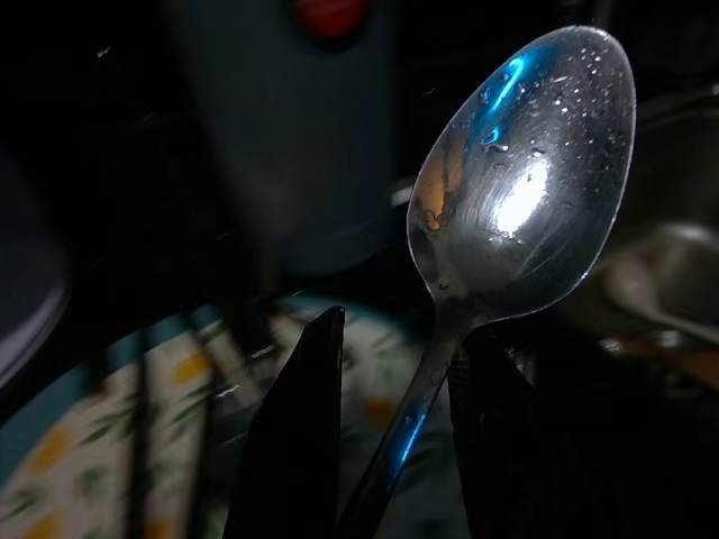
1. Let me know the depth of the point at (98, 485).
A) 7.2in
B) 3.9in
A
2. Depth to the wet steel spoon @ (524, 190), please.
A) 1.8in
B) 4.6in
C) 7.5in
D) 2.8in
B
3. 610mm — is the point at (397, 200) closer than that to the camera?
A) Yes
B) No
A
